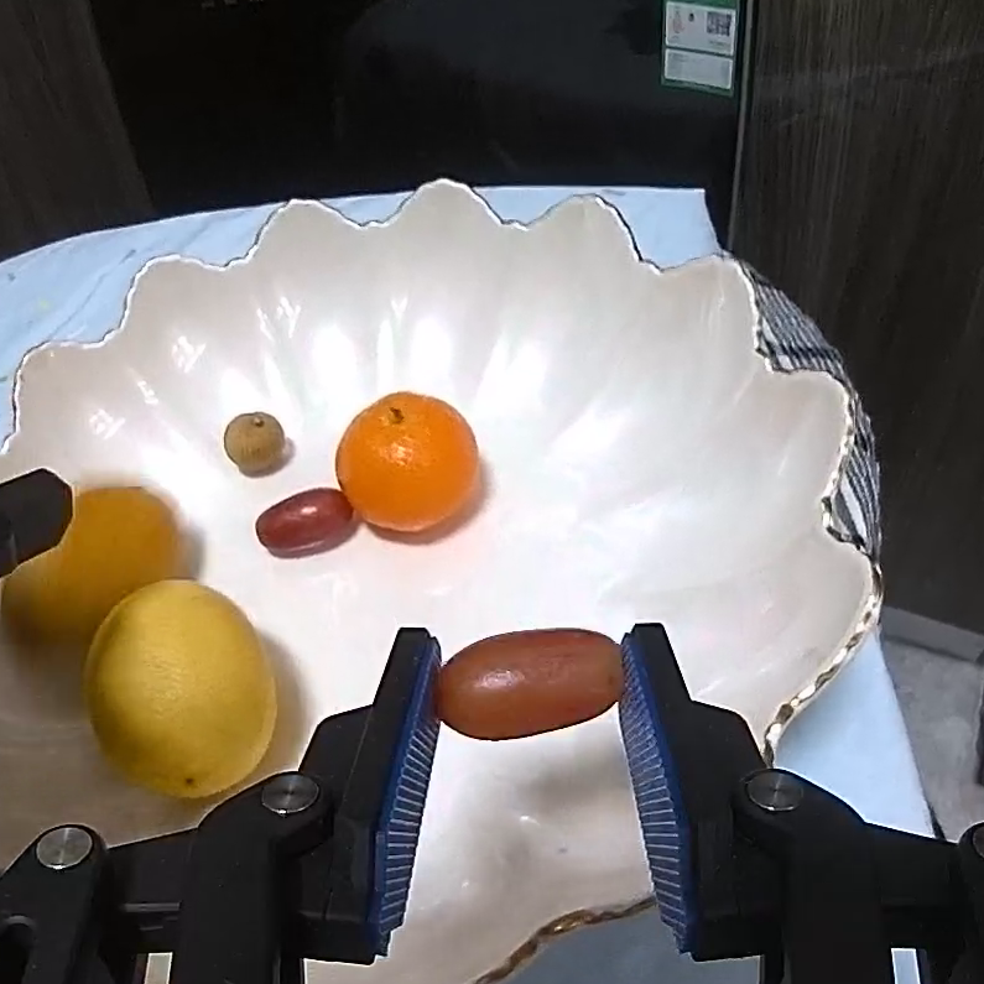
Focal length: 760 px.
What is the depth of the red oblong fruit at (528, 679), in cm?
11.6
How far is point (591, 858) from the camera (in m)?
0.150
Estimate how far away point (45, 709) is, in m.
0.189
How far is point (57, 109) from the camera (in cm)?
59.5
